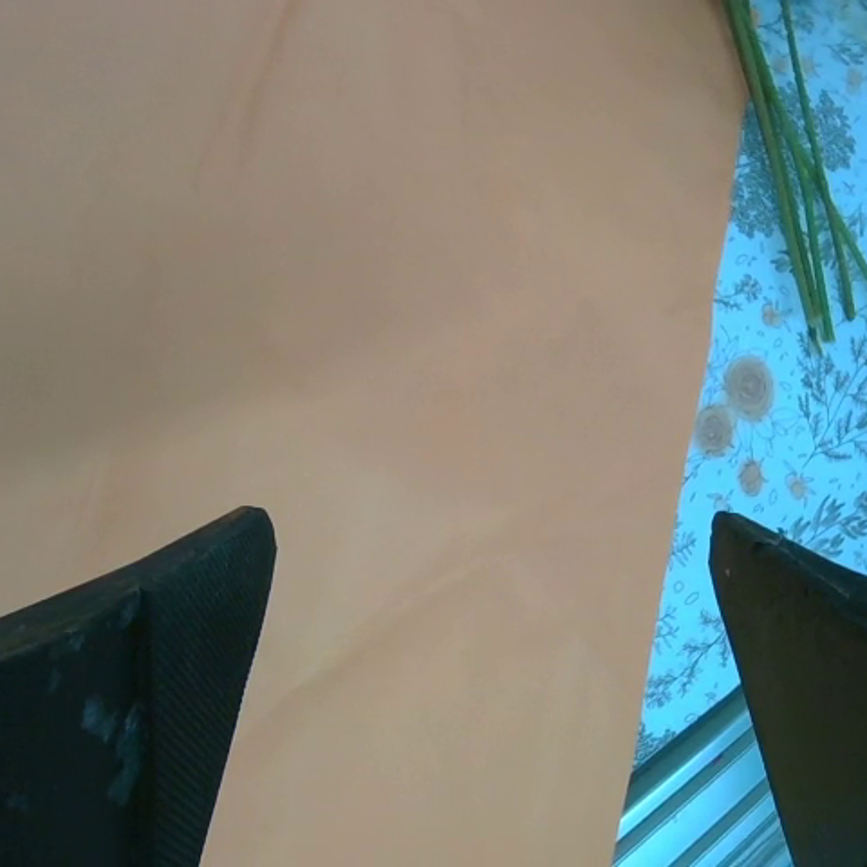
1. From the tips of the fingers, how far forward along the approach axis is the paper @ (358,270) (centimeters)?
about 19.4 cm
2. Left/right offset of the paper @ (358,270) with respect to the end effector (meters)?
left: 0.063 m
